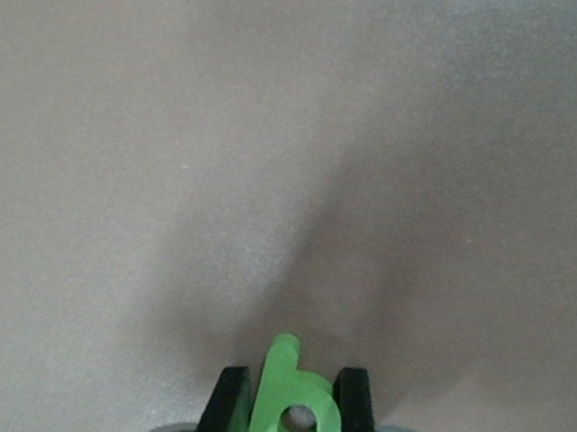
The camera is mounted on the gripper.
So how far away from us is the spot at pixel (81,131) in this picture in inches? 6.4 in
Depth estimate for the spot at pixel (547,182), please. Use inches. 5.8 in
What distance is the spot at pixel (18,176) from the camera at in inches? 6.5 in
